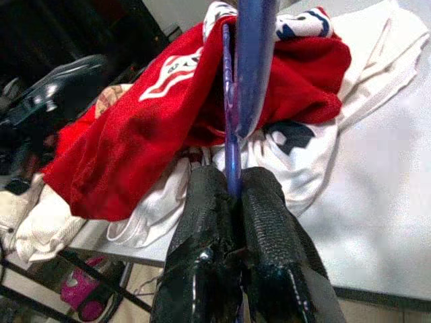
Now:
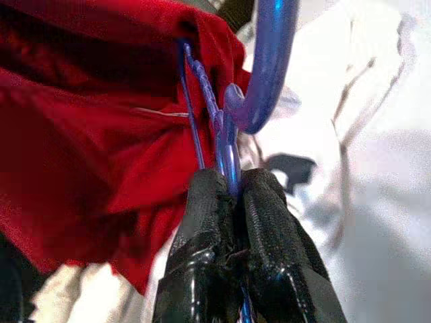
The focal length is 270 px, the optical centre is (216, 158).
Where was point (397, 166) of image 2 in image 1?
[381, 156]
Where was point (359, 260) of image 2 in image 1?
[327, 217]
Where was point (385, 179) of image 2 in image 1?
[368, 163]
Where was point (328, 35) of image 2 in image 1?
[361, 30]
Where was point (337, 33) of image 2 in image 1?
[368, 32]
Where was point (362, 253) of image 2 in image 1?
[331, 213]
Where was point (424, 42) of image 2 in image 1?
out of view
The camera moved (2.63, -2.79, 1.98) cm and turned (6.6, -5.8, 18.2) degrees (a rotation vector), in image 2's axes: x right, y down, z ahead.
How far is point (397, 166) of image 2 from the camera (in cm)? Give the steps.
Same point in image 1: (381, 156)
Lens distortion: small
With the camera's turn undone = (381, 156) rotated by (-6.6, 5.8, -18.2) degrees = (415, 128)
Shift in y = 128 - 166 = -38 px
Pixels from centre = 128 - 158 = -30 px
Depth = (focal length · move down - pixels from centre · move ahead) / shift = (270 · (-2.79) - (-30) · 1.98) / (-38) = (-753.3 - (-59.4)) / (-38) = -693.9 / (-38) = 18.3 cm
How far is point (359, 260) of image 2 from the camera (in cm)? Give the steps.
Same point in image 1: (327, 217)
Lens distortion: small
With the camera's turn undone = (327, 217) rotated by (-6.6, 5.8, -18.2) degrees = (383, 208)
Shift in y = 208 - 260 = -52 px
Pixels from centre = 208 - 158 = 50 px
Depth = (focal length · move down - pixels from centre · move ahead) / shift = (270 · (-2.79) - 50 · 1.98) / (-52) = (-753.3 - 99) / (-52) = -852.3 / (-52) = 16.4 cm
